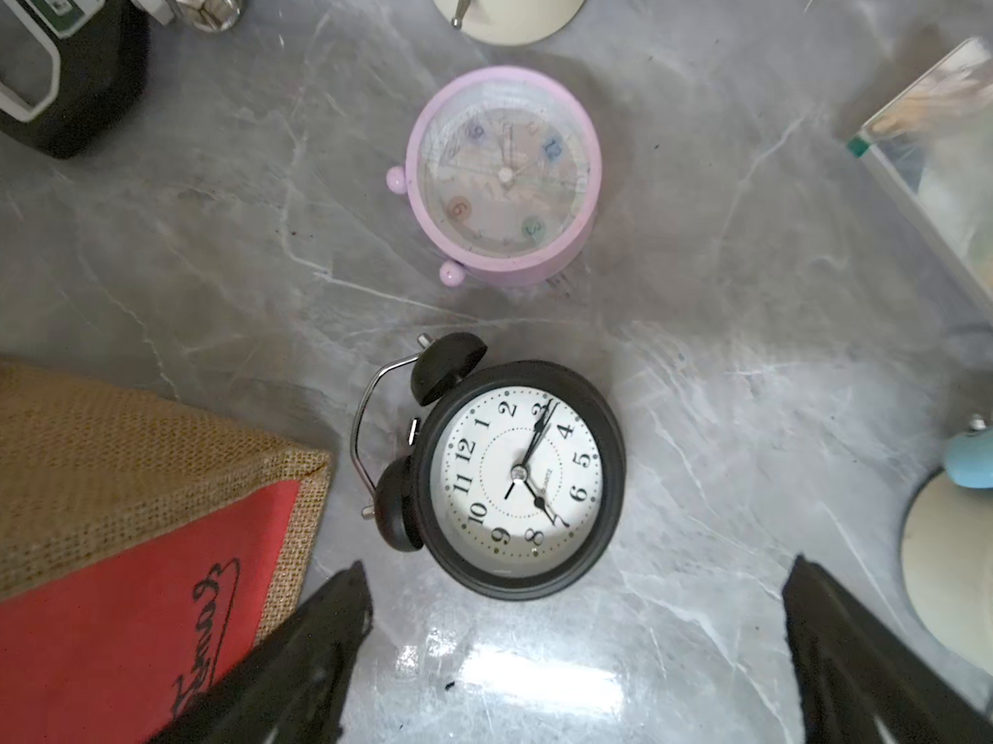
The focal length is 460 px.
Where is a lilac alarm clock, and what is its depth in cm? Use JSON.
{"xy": [499, 179], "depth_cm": 20.4}
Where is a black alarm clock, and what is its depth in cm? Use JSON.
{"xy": [503, 493], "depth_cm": 18.2}
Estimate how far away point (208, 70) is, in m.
0.233
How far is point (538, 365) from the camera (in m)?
0.178
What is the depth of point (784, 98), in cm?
23.0
